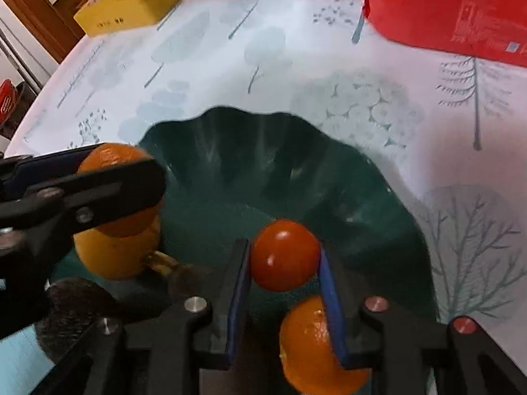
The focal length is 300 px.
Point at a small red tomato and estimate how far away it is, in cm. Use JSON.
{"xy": [284, 253], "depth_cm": 10.7}
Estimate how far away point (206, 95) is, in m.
0.224
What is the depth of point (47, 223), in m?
0.055
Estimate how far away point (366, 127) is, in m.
0.180
